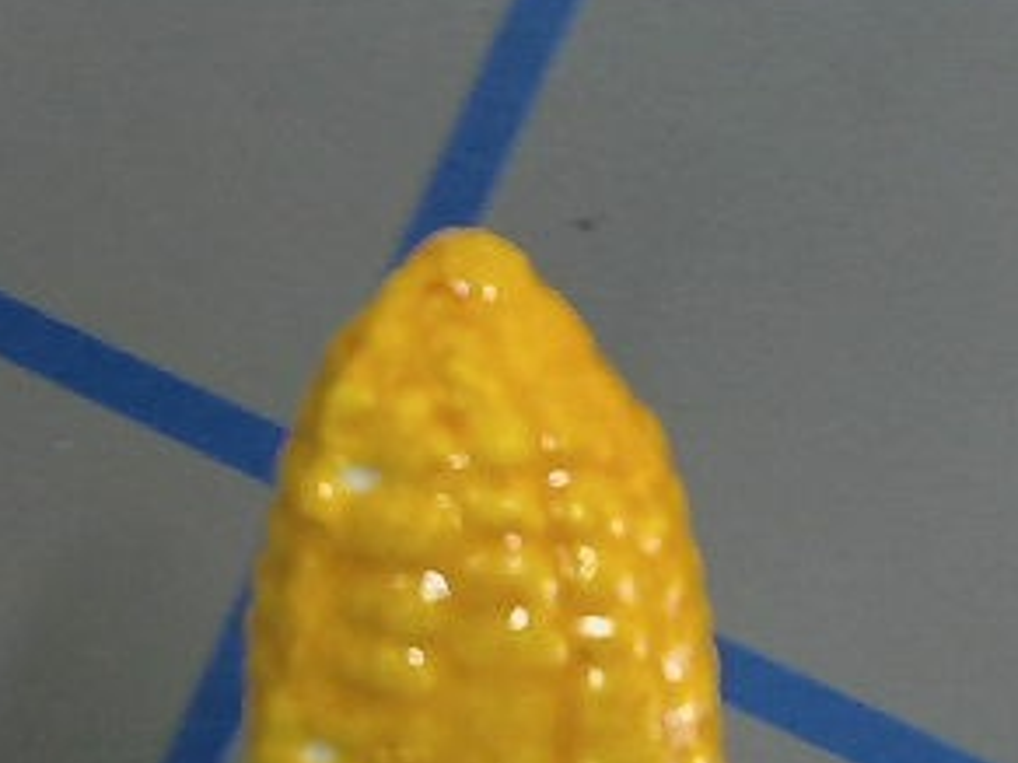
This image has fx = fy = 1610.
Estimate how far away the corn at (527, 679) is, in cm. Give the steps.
Physical span ≈ 3.9 cm
Endpoints: (250, 679), (715, 679)
Span in the image = 715 - 250 = 465 px
Depth = focal length × physical span / span in the image = 1610 × 3.9 / 465 = 13.5 cm
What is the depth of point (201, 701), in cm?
27.0
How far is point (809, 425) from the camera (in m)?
0.267
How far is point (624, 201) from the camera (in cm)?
26.5
